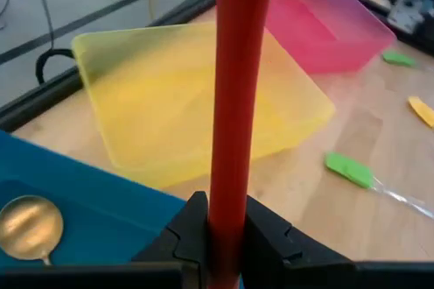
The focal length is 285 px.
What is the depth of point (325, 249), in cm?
6.3
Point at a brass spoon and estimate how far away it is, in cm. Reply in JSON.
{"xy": [29, 228], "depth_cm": 23.6}
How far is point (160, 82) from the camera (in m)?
0.386
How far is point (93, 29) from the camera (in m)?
1.847
